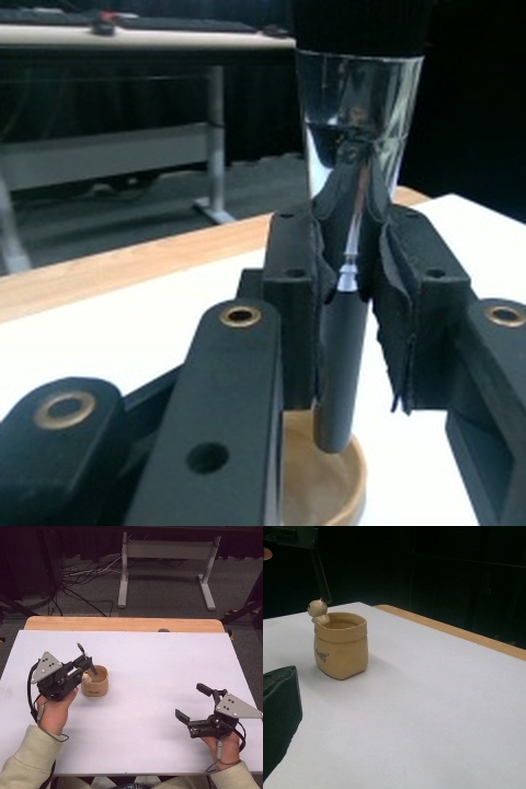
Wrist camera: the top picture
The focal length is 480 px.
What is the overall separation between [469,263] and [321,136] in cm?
43.1

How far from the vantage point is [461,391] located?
80 millimetres

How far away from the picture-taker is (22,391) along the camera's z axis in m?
0.31

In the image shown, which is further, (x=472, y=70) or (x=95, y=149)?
(x=95, y=149)

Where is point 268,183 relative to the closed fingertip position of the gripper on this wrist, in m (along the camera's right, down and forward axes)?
(0.012, -0.409, 2.324)

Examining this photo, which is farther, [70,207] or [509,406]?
[70,207]

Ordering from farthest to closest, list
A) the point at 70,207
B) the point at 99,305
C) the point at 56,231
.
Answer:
1. the point at 70,207
2. the point at 56,231
3. the point at 99,305

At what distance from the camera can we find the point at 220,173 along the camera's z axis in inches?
75.60

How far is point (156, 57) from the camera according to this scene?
112.9 centimetres

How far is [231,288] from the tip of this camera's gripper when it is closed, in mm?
312

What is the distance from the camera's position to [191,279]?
0.43 m

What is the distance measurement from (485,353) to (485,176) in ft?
3.96

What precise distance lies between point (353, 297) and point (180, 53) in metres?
1.19

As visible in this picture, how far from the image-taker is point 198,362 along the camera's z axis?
6.7cm

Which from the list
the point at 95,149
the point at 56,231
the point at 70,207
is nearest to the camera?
the point at 95,149

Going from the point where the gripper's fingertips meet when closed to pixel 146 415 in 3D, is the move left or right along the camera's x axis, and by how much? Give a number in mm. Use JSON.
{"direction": "left", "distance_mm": 39}

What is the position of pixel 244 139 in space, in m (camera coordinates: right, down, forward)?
(-0.088, -0.631, 2.448)

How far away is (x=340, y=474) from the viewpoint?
0.626 ft

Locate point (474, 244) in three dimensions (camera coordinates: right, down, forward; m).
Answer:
(0.236, -0.021, 0.509)

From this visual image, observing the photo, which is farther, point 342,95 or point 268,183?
point 268,183

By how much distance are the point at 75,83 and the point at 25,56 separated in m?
0.78

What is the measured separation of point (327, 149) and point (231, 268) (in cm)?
35.6

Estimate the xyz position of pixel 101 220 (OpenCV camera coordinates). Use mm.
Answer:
(-618, -166, 1922)

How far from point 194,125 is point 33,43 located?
872 millimetres

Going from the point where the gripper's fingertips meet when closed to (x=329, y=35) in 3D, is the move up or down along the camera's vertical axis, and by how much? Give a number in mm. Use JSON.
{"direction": "up", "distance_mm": 40}

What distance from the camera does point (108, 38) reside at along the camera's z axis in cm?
116.0

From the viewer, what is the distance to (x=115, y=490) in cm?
6.2
